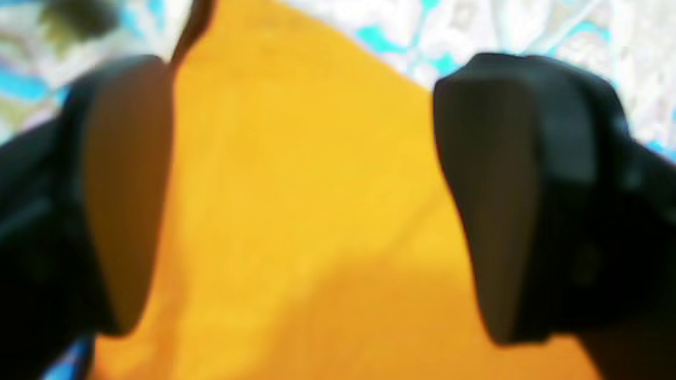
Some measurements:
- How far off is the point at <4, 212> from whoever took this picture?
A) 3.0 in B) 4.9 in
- A)
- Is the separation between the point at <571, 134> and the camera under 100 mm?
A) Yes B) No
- A)
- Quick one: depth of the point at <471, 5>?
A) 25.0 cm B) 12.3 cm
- A)
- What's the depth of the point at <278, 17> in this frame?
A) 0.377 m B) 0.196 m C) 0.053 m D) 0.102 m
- B)
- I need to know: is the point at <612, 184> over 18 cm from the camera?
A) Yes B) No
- B)
